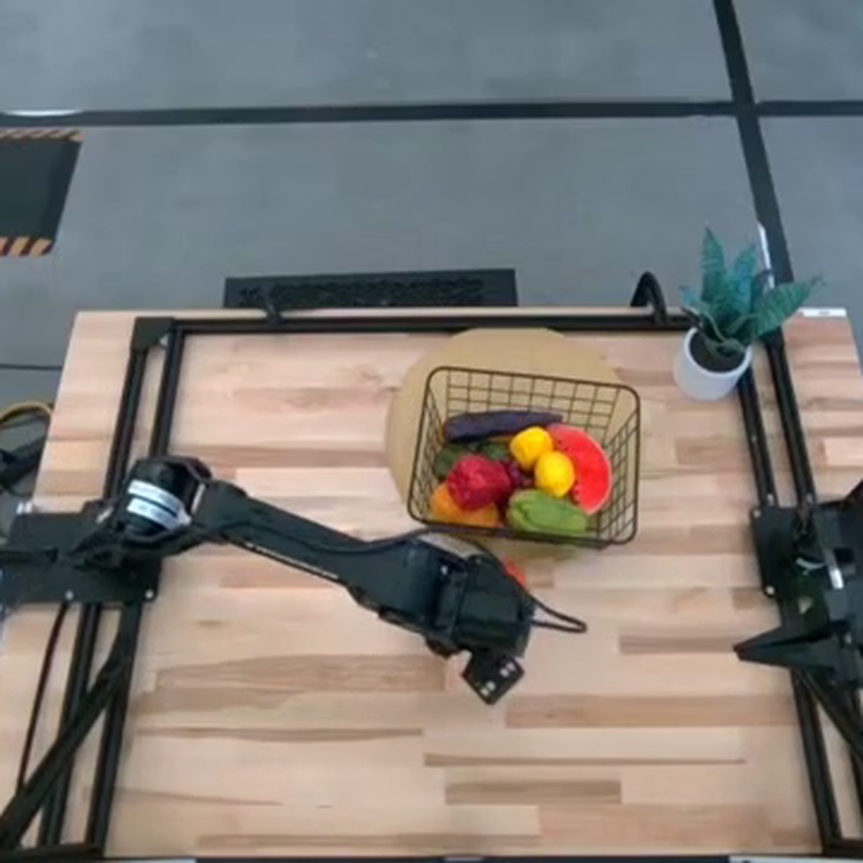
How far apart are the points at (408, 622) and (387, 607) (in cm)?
2.7
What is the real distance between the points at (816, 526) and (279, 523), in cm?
43.9
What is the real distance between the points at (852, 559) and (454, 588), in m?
0.346
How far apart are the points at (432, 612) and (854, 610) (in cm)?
37.8
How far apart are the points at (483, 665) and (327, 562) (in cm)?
24.2
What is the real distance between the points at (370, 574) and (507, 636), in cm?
14.6
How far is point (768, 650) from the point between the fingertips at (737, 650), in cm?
2.4
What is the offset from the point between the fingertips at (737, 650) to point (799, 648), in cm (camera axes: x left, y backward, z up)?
-3.4, 2.9, 1.0
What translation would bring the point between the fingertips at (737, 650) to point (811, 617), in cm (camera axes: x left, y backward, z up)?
-4.3, 2.8, 3.2
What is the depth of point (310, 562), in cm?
68.3
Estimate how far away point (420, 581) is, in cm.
70.6
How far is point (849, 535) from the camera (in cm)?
55.2
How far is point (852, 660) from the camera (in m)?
0.523
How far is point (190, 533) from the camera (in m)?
0.663
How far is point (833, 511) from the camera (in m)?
0.561
